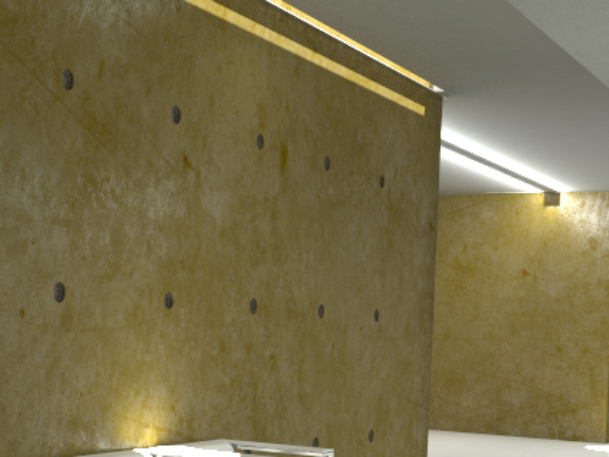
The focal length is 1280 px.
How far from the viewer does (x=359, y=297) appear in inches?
365

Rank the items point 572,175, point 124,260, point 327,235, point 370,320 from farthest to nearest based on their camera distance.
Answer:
point 572,175, point 370,320, point 327,235, point 124,260

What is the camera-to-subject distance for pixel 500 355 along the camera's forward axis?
17.5m

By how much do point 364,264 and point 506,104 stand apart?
2522mm

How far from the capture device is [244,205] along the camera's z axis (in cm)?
765

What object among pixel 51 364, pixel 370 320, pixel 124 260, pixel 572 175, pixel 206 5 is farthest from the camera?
pixel 572 175

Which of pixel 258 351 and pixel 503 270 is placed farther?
pixel 503 270

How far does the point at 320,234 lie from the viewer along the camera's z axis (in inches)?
340

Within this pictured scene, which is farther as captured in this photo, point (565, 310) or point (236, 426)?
point (565, 310)

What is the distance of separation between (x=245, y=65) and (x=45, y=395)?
265cm

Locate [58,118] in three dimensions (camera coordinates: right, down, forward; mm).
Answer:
(-1150, -510, 5963)

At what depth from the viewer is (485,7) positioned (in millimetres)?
7921

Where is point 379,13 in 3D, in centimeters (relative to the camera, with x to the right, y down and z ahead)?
(46, -132, 812)

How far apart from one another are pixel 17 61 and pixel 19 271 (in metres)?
0.93

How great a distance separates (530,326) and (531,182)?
6.92ft

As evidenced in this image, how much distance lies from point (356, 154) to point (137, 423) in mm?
3281

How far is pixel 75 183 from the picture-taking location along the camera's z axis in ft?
20.0

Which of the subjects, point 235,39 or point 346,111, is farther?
point 346,111

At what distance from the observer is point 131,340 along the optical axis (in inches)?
257

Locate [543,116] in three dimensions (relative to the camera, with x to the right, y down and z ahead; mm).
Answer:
(2107, -982, 11614)

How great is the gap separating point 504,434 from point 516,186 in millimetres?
3351

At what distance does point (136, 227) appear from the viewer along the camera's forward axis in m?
6.56

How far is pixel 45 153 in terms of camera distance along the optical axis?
19.3ft
